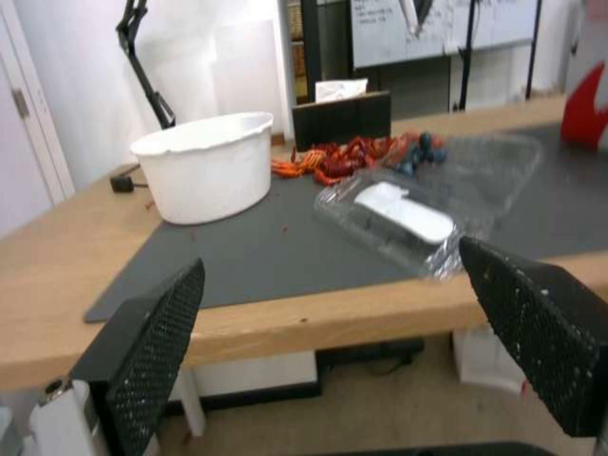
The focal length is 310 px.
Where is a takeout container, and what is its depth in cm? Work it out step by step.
Position in the image: (206, 166)
Endpoints: (148, 184), (269, 155)
Apparent span = sqrt((269 - 148)**2 + (184 - 155)**2) = 124 px
True span ~ 18.3 cm
Distance from the camera = focal length * true span / apparent span = 310 * 18.3 / 124 = 45.8 cm
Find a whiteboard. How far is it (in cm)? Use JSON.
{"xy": [383, 38], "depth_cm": 235.2}
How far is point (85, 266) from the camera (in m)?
0.40
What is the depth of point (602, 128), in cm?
45.9
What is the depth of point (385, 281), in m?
0.29
